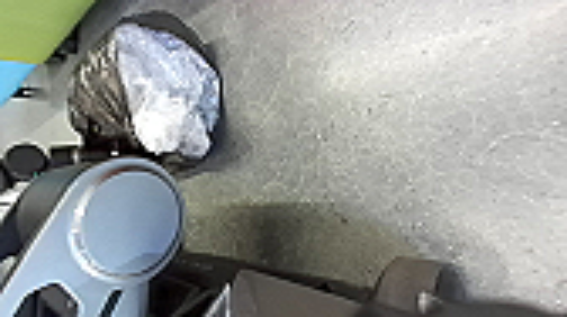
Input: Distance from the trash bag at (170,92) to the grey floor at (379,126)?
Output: 33.7 centimeters
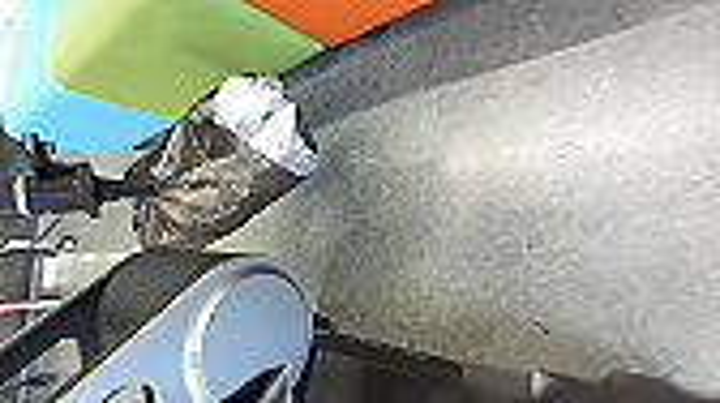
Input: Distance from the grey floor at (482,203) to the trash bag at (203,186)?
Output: 47.0 centimeters
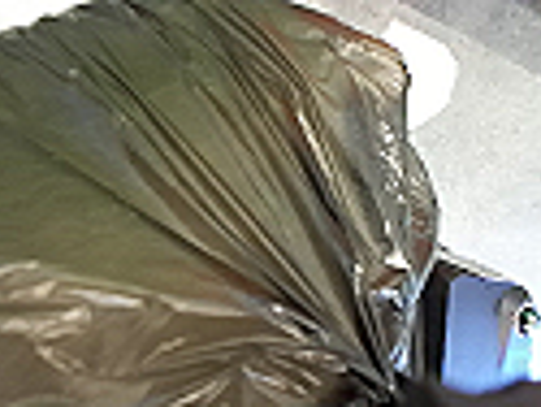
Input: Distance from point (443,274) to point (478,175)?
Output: 55.9 centimeters
